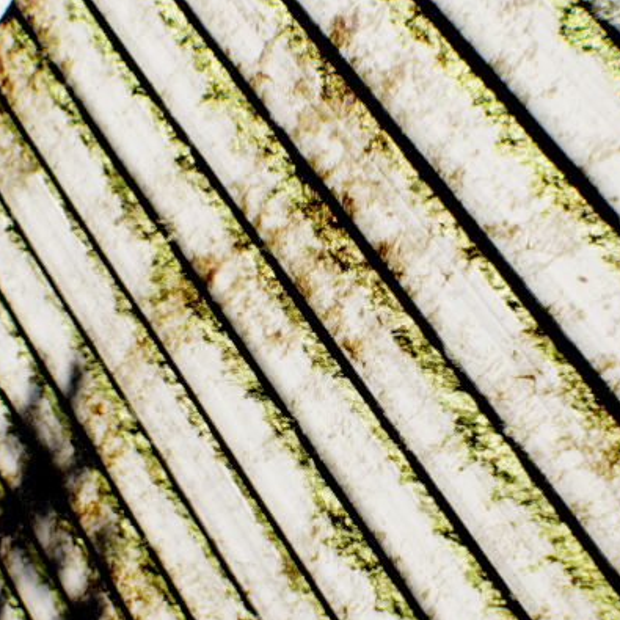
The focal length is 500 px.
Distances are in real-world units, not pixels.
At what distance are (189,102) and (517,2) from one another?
3.22 feet

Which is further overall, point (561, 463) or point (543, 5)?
point (543, 5)

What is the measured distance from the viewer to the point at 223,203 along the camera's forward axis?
5.41 feet

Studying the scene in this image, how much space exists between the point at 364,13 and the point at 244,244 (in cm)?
71

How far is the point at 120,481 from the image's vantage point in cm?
180

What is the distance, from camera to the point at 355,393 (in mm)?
1431

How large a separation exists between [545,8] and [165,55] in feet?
3.72

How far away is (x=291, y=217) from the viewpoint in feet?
5.06

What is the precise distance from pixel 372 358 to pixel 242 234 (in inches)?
22.4

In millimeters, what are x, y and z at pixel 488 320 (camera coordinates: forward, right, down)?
(1287, 467, 33)

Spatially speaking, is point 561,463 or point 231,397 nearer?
point 561,463

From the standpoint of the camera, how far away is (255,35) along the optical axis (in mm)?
1621

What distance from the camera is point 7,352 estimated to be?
2059 millimetres

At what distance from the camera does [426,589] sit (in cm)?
131

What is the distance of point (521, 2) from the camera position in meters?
1.30

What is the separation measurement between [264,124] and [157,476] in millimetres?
1203

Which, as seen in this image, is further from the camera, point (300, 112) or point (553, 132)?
point (300, 112)

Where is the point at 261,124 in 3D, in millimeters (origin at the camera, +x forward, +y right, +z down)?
(1600, -140, -541)

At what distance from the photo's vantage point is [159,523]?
1.72 meters

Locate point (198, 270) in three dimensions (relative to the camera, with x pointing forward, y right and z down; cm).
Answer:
(168, -36, -12)

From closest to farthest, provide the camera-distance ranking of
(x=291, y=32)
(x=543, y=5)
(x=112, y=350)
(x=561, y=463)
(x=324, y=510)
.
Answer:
(x=561, y=463) < (x=543, y=5) < (x=324, y=510) < (x=291, y=32) < (x=112, y=350)

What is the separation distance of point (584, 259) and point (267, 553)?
49.1 inches

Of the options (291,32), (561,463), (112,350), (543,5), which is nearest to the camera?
(561,463)
